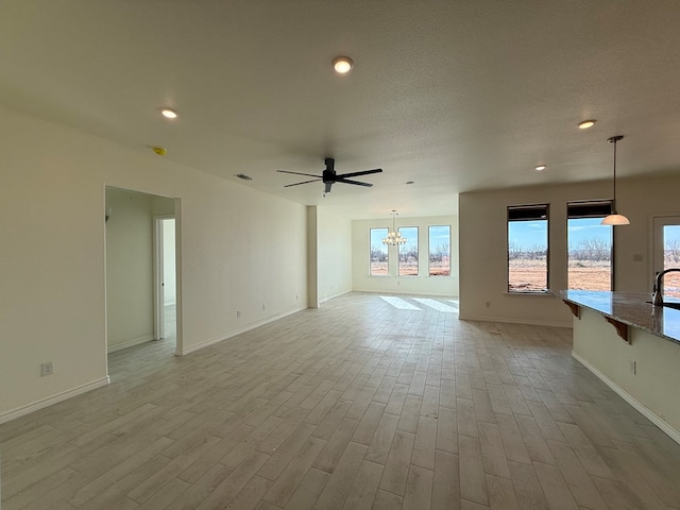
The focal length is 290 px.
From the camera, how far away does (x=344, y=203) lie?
7371mm

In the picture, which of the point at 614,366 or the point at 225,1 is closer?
the point at 225,1

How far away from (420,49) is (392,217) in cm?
840

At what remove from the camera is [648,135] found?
318 centimetres

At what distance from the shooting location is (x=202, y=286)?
445cm

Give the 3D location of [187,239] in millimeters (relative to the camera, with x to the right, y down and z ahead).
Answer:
(-2242, -227, 4207)

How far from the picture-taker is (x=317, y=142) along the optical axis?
334 cm

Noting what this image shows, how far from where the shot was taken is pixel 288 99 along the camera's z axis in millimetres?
2402

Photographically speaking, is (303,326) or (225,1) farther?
(303,326)

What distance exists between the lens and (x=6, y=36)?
1.67 m

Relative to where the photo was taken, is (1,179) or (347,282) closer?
(1,179)

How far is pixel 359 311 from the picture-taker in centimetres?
718

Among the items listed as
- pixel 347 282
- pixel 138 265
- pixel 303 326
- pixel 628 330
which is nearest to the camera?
pixel 628 330

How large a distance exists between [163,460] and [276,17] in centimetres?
294

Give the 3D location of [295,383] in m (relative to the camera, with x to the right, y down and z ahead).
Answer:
(-0.50, 1.45, 3.24)

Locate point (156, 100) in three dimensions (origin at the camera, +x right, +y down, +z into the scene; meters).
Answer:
(-1.55, -1.30, 2.41)

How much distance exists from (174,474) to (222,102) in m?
2.82

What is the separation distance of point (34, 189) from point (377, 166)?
3.83 metres

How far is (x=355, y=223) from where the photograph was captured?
1090 cm

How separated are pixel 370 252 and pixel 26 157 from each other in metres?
9.10

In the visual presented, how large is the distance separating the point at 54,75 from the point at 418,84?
2.67 m

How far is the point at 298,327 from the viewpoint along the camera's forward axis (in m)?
5.68

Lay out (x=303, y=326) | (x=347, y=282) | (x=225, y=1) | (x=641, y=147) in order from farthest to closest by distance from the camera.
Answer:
(x=347, y=282)
(x=303, y=326)
(x=641, y=147)
(x=225, y=1)
